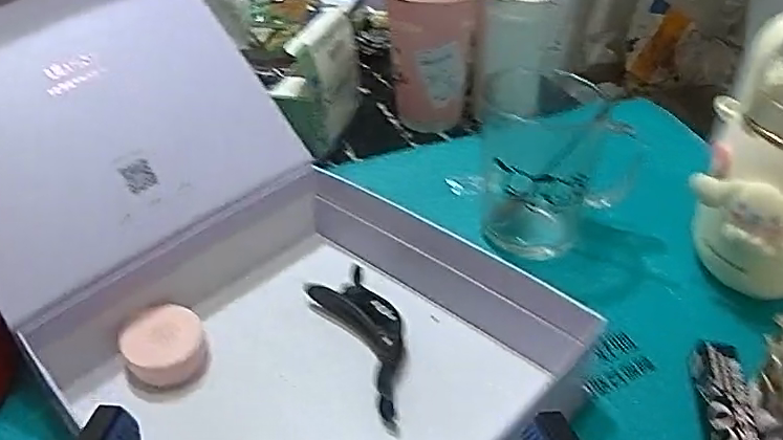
Filling the blank in 'the round pink compact at (166, 352) is to the ___ of the black hair clip at (352, 305)', which word makes it false, left or right?

right

Sweeping a vertical line from the image's left edge toward its right, would it reach the black hair clip at (352, 305) before the round pink compact at (166, 352)?

no

